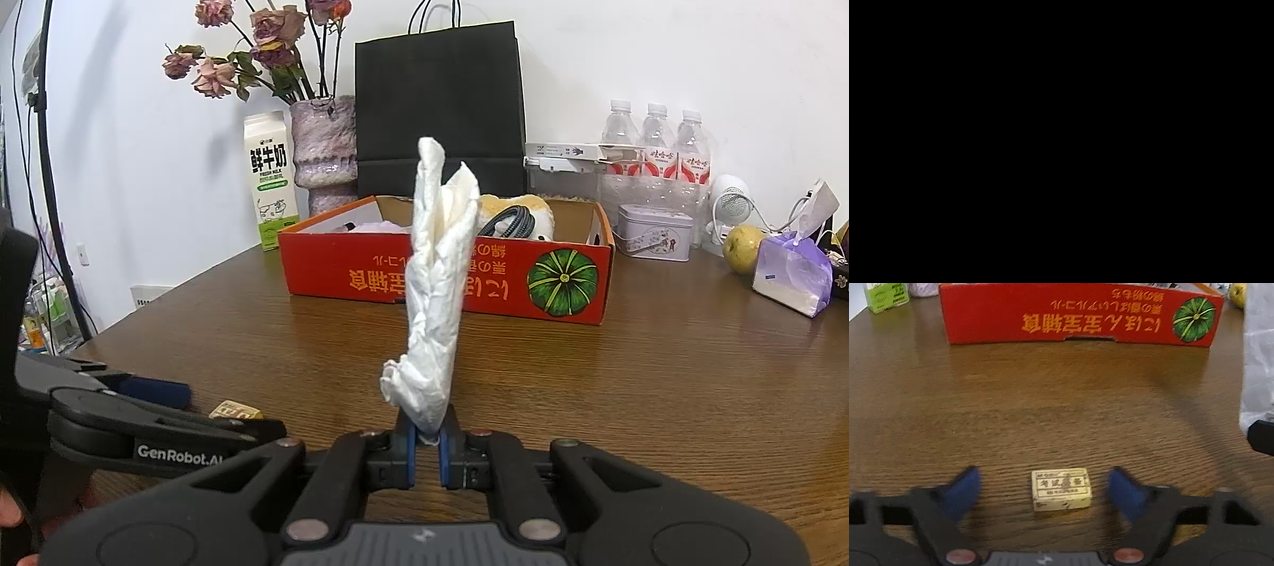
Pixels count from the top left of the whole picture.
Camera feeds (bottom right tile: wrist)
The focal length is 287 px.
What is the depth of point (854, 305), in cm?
56.1
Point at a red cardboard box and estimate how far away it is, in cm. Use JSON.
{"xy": [1078, 316], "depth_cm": 28.9}
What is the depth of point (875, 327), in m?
0.37
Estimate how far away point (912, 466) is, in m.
0.17
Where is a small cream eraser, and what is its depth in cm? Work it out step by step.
Pixel: (1061, 489)
Edge pixels: (1031, 491), (1091, 488)
Size in the image = sqrt((1091 - 1031)^2 + (491 - 488)^2) = 60 px
Physical size: about 3.2 cm
Depth = focal length * physical size / size in the image = 287 * 3.2 / 60 = 15.3 cm
